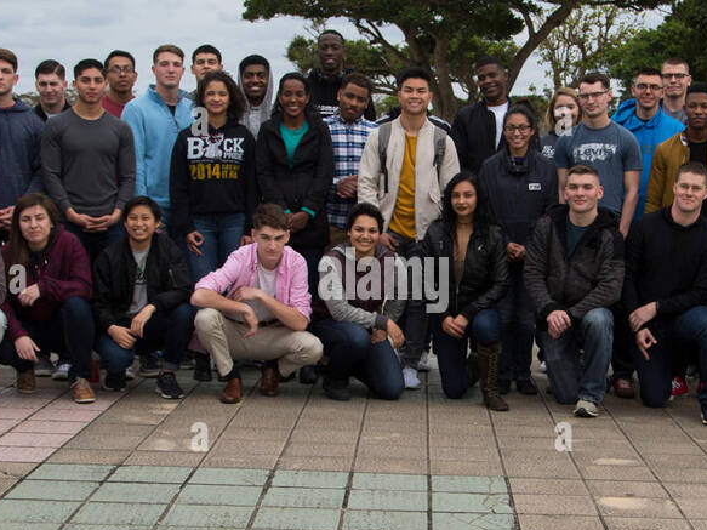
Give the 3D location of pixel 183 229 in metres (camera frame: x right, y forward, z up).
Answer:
(-1.18, 8.37, 0.24)

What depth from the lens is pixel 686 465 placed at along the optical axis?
6256 millimetres

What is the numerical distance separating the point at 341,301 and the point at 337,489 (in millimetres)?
2452

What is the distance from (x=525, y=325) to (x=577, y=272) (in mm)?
563

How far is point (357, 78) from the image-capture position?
8.88 m

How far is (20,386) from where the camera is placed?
25.4ft

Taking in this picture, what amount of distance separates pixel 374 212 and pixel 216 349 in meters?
1.38

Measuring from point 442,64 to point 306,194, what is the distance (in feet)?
109

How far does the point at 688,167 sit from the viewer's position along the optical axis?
25.2ft

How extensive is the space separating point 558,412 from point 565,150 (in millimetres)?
1948

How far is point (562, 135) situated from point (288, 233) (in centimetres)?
219

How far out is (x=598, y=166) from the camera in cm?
831

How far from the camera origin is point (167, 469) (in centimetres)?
590

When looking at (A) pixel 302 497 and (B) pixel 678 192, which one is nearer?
(A) pixel 302 497

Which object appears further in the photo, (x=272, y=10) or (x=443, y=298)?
(x=272, y=10)

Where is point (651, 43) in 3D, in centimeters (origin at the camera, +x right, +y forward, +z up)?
(1076, 4331, 797)

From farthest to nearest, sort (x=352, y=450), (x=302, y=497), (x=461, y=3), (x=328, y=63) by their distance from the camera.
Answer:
(x=461, y=3), (x=328, y=63), (x=352, y=450), (x=302, y=497)

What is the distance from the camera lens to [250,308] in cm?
768

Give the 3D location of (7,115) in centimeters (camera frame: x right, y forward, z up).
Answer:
(-238, 837, 102)

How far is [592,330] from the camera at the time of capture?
7.60 m

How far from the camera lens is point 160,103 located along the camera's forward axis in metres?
8.62

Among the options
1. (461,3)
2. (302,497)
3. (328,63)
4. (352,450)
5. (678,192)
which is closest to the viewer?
(302,497)

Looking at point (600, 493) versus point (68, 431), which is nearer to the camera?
point (600, 493)
